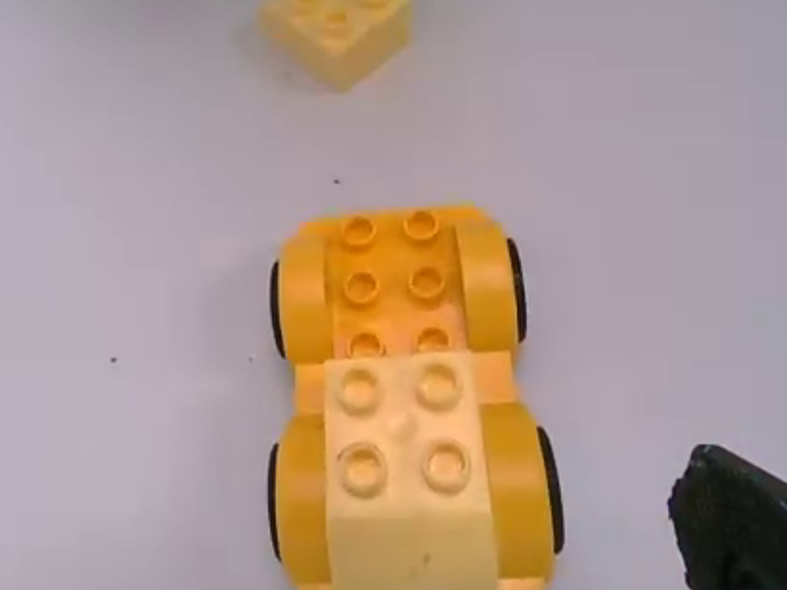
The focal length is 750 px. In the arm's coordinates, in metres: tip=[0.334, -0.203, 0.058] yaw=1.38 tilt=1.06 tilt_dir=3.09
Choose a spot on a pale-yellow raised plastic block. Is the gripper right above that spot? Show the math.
Pale-yellow raised plastic block: at (412, 537)
Going straight down, the gripper lands at: (383, 561)
Error right in the picture ≈ 0.005 m
Error up in the picture ≈ 0.004 m
Picture right, in the arm's axes = (cos(yaw), sin(yaw)) = (cos(1.38), sin(1.38)) = (0.190, 0.982)
Picture up, in the arm's axes = (-sin(yaw), cos(yaw)) = (-0.982, 0.190)
Move = error right × picture right + error up × picture up = 0.005 × (0.190, 0.982) + 0.004 × (-0.982, 0.190) = (-0.003, 0.006) m
New position = tip + move = (0.334, -0.203) + (-0.003, 0.006) = (0.331, -0.197) m
Distance to move = √((-0.003)² + 0.006²) = 0.007 m
Lined up (within 0.02 m)? 0.007 < 0.02, so yes
